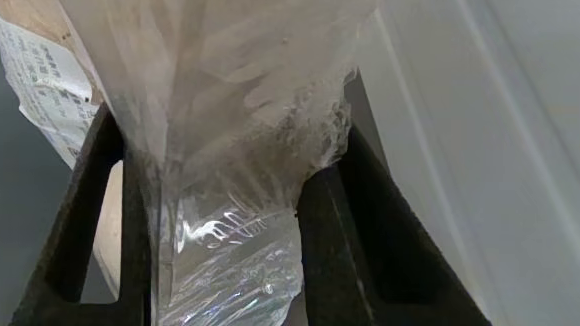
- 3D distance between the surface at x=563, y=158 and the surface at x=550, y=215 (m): 0.02
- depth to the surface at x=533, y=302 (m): 0.22
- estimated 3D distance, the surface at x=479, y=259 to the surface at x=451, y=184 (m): 0.03
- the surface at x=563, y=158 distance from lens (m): 0.21
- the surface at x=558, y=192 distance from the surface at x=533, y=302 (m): 0.04
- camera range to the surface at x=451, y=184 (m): 0.27
